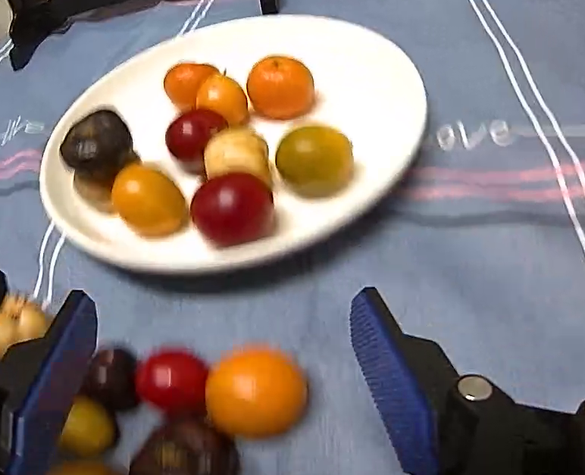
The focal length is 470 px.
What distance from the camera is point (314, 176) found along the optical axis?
240 mm

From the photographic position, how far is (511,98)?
28.5 centimetres

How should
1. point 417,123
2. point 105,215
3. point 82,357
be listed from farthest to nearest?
point 105,215 > point 417,123 > point 82,357

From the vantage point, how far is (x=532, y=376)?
174 millimetres

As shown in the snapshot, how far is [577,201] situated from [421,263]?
0.10 metres

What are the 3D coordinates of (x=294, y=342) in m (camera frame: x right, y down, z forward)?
(0.002, 0.047, 0.207)

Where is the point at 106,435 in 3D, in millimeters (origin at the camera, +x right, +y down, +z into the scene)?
(-75, 87, 175)

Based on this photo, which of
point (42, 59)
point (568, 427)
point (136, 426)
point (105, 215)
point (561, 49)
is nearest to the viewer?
point (568, 427)

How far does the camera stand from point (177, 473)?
0.15 metres

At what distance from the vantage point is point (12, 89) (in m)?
0.45

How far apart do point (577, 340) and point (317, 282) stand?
0.424ft

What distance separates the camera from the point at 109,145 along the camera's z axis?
9.44 inches

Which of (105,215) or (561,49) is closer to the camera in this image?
(105,215)

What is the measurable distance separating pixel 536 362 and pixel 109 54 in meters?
0.47

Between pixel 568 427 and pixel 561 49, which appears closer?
pixel 568 427

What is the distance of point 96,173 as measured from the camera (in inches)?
9.56

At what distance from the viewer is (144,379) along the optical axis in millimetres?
181

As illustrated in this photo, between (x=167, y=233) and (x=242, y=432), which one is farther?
(x=167, y=233)

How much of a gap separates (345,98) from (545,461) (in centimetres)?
27.4

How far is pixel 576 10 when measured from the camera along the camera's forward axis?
0.34 meters

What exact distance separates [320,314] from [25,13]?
0.58 m

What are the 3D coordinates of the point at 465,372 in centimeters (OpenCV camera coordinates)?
(7.4, 5.8, 18.3)

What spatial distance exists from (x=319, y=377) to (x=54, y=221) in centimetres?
16.4
